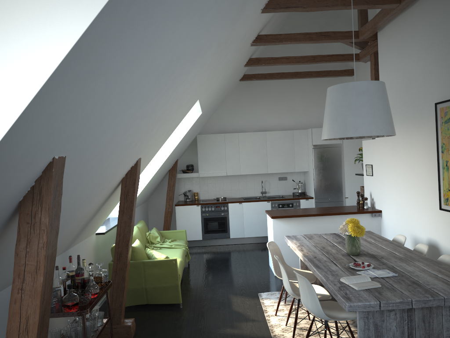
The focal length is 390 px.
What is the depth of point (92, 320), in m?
3.31
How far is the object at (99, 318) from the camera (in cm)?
345.6
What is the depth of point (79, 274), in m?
3.36
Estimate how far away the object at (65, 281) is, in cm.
330.2
